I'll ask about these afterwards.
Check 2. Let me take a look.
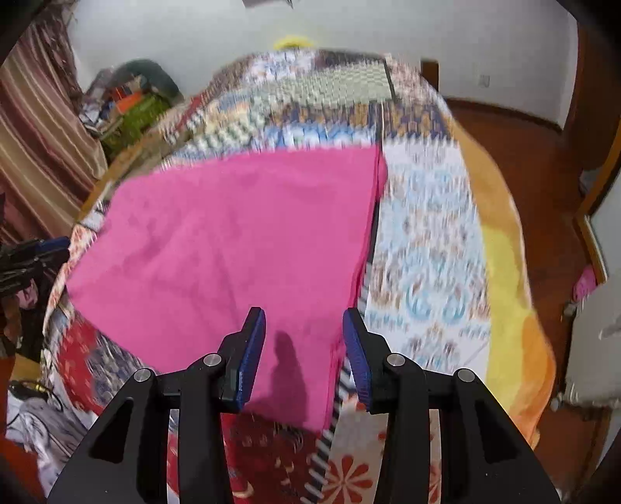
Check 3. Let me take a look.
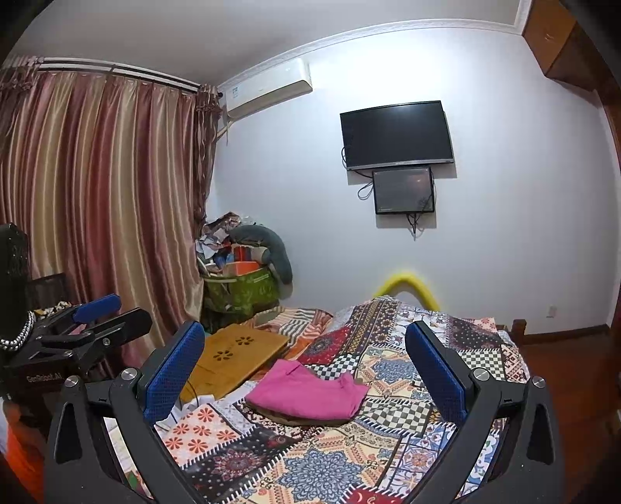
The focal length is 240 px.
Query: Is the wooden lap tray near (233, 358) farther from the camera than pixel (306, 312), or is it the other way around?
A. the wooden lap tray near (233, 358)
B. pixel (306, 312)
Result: B
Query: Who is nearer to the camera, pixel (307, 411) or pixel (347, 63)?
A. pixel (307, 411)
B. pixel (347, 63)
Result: A
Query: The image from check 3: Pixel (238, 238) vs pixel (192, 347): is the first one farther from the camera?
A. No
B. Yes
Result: B
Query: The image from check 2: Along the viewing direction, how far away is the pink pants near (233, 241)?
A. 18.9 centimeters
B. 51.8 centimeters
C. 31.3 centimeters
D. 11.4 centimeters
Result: A
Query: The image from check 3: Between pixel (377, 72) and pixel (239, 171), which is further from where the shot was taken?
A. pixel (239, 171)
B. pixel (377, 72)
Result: A
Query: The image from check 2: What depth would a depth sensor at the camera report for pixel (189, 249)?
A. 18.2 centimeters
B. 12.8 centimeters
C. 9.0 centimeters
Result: A
